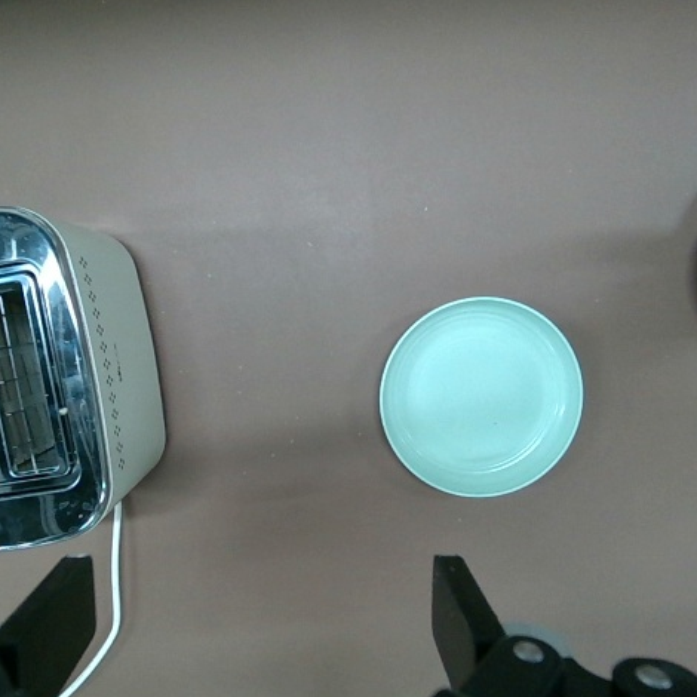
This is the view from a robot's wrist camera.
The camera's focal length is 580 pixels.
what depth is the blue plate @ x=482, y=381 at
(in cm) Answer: Approximately 57.7 cm
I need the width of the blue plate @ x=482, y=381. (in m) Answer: Approximately 0.198 m
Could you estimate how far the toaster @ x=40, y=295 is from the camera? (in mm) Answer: Approximately 406 mm
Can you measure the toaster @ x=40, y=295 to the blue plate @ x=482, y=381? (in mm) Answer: Approximately 411 mm
